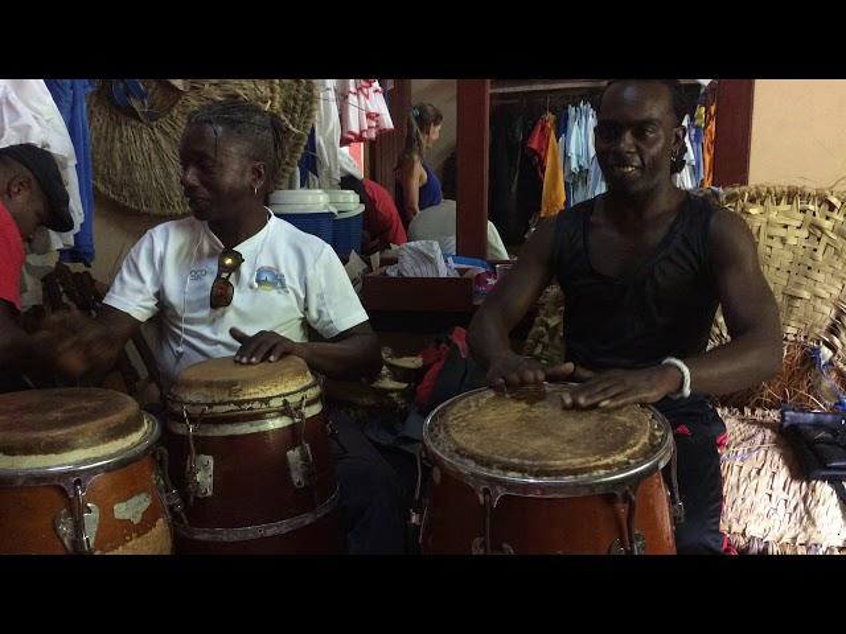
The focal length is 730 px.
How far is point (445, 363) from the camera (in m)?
2.740
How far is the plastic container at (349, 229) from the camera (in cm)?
346.3
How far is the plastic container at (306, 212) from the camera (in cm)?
313.1
